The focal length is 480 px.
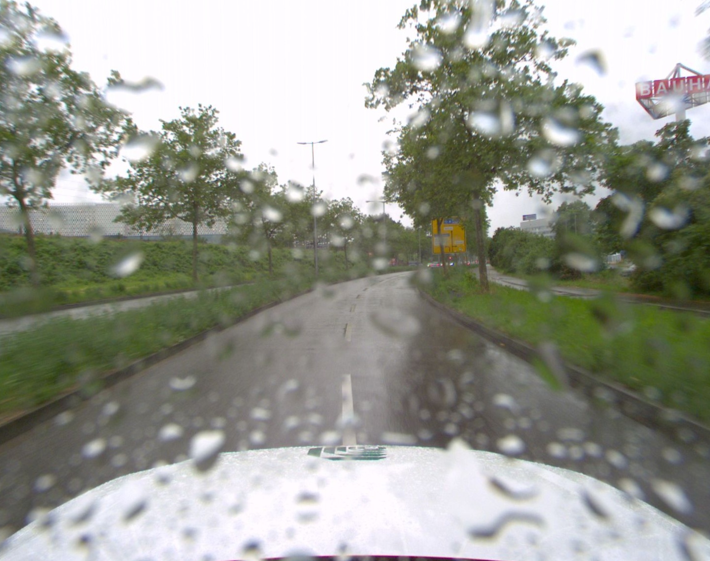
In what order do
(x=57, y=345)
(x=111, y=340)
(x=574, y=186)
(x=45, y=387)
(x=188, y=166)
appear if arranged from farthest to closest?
1. (x=188, y=166)
2. (x=574, y=186)
3. (x=111, y=340)
4. (x=57, y=345)
5. (x=45, y=387)

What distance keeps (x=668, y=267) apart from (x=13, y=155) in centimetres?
2479

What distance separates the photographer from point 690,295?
643 inches

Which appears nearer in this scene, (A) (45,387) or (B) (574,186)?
(A) (45,387)

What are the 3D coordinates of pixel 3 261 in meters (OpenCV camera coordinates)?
(-30.65, -1.66, 40.72)

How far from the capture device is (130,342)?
7079 mm

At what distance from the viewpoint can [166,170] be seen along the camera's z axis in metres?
31.4

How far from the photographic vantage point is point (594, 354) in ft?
20.1

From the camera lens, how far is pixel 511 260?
46.5m

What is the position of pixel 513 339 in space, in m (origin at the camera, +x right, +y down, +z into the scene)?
(2.87, 1.04, 8.91)

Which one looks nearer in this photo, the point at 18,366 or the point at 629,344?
the point at 18,366

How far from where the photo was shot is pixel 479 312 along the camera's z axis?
1231 centimetres

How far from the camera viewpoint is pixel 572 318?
980 centimetres

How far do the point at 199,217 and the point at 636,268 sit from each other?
1126 inches

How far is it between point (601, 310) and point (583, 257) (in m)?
18.8

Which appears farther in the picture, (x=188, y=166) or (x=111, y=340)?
(x=188, y=166)

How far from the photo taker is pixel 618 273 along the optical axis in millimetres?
24556

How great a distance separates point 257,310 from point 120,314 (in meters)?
7.11

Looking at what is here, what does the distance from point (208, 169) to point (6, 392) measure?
3210cm

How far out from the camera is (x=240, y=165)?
3497cm

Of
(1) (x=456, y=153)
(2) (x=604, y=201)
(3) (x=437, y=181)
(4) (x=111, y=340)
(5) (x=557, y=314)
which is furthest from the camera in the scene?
(2) (x=604, y=201)

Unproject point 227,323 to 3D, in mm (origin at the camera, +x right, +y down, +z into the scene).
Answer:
(-3181, 1048, 11865)

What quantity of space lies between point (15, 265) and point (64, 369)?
43.4 meters
